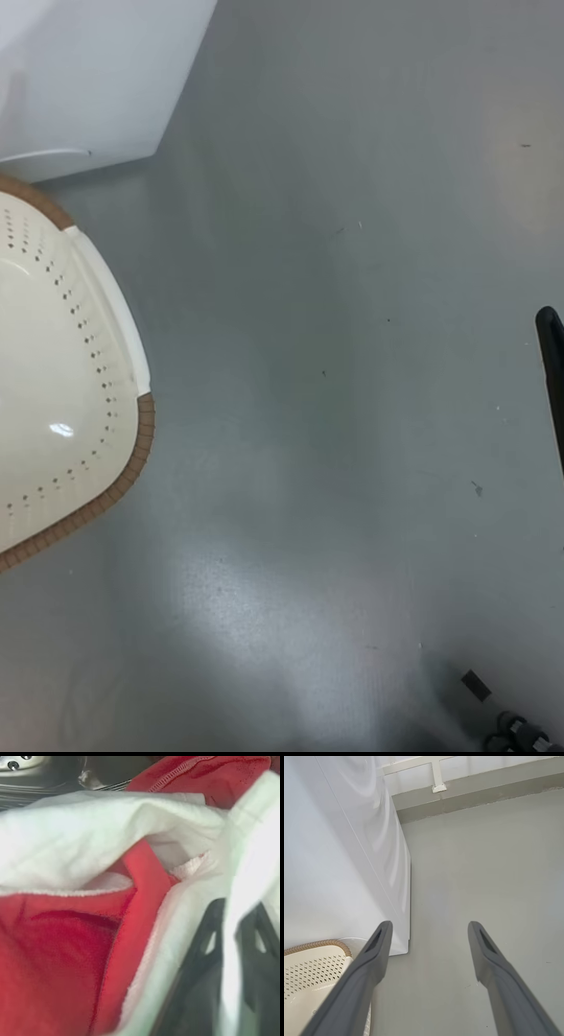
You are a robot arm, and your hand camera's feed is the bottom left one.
depth at the spot at (58, 769) (millimetres) ... 360
camera-to-spot at (42, 773) distance (millimetres) ... 359
lens-to-spot at (1, 801) distance (millimetres) ... 354
the spot at (43, 770) camera depth (millimetres) ... 358
the spot at (43, 770) to the spot at (1, 801) straight line (millimetres) ... 47
the spot at (42, 773) to the spot at (58, 769) dist (millimetres) ... 15
